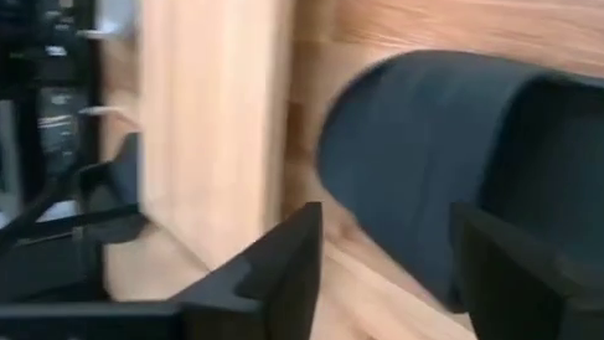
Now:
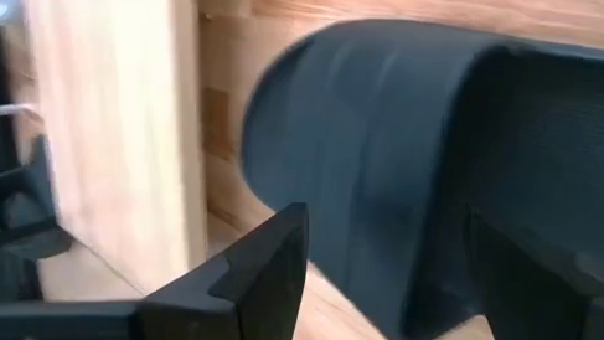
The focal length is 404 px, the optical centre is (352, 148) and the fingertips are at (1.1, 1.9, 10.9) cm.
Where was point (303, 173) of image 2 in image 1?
[372, 176]
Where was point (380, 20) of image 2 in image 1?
[445, 52]
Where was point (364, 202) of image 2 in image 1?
[425, 203]
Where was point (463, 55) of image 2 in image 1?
[513, 83]
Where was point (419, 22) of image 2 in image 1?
[479, 55]
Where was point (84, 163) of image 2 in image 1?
[175, 158]
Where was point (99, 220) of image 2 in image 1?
[182, 208]
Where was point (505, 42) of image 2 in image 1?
[548, 74]
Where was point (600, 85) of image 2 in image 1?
out of view
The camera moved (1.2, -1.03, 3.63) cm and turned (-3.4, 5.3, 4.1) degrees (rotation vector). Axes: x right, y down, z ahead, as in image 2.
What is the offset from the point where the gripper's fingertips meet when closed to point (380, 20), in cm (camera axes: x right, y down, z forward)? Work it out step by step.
Same point in image 1: (445, 52)
Lens distortion: small
Without the rotation = (445, 52) rotated by (3.4, -5.3, -4.1) degrees = (400, 23)
Parallax in x = 400 − 380 = 20 px
Pixels from centre = 400 − 352 = 48 px
Depth = (focal length × move right − pixels from centre × move ahead) ÷ parallax = (404 × 1.2 − 48 × 3.63) ÷ 20 = (484.8 − 174.24) ÷ 20 = 310.56 ÷ 20 = 15.5 cm
Right of the camera = (x − centre x) × depth ÷ focal length = (380 − 352) × 15.5 ÷ 404 = 1.1 cm
Down from the camera = (y − centre y) × depth ÷ focal length = (20 − 148) × 15.5 ÷ 404 = -4.9 cm
Offset = (right, down, depth) − fingertips = (1.1, -4.9, 15.5) − (1.1, 1.9, 10.9) = (0.0, -6.8, 4.6) cm
Is that point where the fingertips would close? no
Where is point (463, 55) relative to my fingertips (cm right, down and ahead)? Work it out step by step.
Same point in image 1: (513, 83)
Lens distortion: small
Without the rotation = (513, 83) rotated by (3.4, -5.3, -4.1) degrees = (467, 51)
Parallax in x = 467 − 463 = 4 px, too small to triangulate
Depth ≈ 11.5 cm
Right of the camera = (x − centre x) × depth ÷ focal length = (463 − 352) × 11.5 ÷ 404 = 3.2 cm
Down from the camera = (y − centre y) × depth ÷ focal length = (55 − 148) × 11.5 ÷ 404 = -2.6 cm
Offset = (right, down, depth) − fingertips = (3.2, -2.6, 11.5) − (1.1, 1.9, 10.9) = (2.1, -4.5, 0.6) cm
Is that point where the fingertips would close? no
